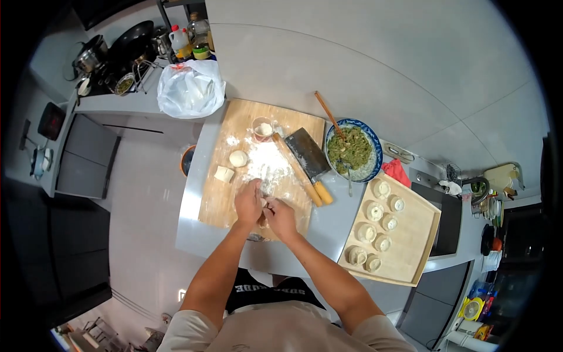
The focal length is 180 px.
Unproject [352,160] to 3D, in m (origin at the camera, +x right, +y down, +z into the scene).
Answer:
(0.266, -0.062, 0.631)

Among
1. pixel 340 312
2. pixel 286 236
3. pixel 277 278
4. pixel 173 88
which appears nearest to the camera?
pixel 340 312

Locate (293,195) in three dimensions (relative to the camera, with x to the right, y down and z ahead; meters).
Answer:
(0.041, 0.057, 0.582)

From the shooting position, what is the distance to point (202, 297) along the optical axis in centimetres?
26.3

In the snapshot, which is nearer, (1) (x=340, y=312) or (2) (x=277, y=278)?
(1) (x=340, y=312)

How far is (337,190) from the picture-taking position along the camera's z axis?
2.052 ft

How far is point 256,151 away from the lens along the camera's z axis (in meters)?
0.59

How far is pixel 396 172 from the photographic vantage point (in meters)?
0.64

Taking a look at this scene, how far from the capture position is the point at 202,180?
57.5 centimetres

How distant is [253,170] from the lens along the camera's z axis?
0.58 metres

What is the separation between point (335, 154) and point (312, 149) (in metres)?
0.09

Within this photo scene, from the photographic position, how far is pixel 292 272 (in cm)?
58.8

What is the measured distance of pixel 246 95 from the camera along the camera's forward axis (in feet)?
1.98

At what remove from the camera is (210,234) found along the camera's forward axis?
1.852ft

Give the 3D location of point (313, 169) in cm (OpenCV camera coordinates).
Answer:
(10.9, -2.7, 59.7)

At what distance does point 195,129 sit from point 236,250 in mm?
953

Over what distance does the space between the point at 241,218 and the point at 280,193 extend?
0.16 m

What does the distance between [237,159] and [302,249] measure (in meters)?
0.33

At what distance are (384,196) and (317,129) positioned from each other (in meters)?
0.36

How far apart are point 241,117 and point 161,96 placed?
33.7cm

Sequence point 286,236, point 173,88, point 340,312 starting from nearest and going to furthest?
point 340,312 < point 286,236 < point 173,88

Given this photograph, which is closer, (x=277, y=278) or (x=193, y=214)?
(x=193, y=214)
